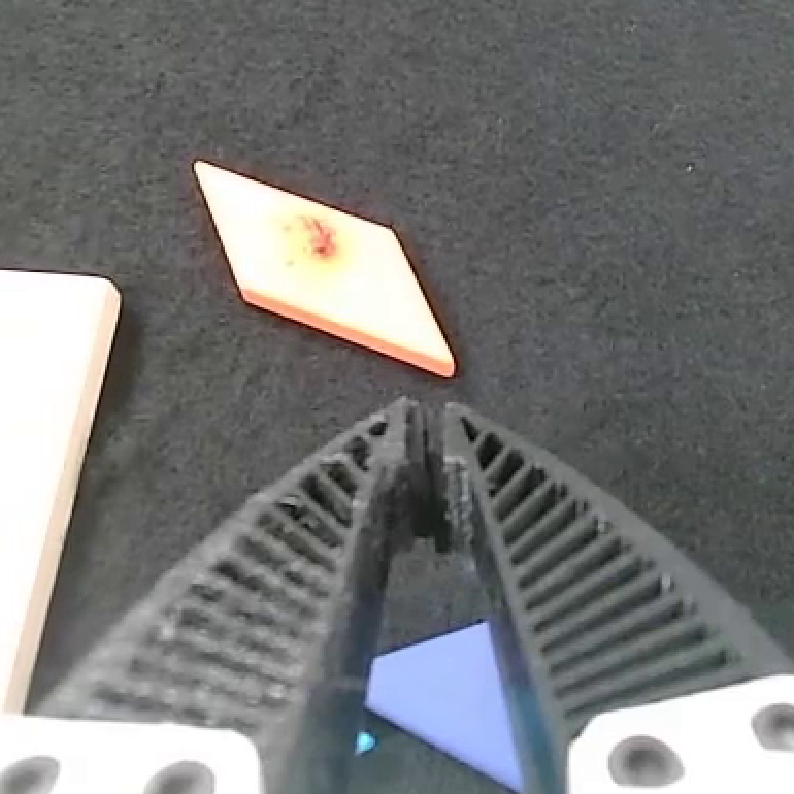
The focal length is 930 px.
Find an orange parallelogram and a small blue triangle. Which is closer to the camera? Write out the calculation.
Orange parallelogram: at (324, 267), depth ≈ 20.0 cm
Small blue triangle: at (456, 693), depth ≈ 16.0 cm
Depths: 16.0 < 20.0
Closer to the camera: small blue triangle
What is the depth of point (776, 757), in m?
0.076
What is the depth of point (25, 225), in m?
0.209
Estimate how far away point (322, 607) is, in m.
0.095
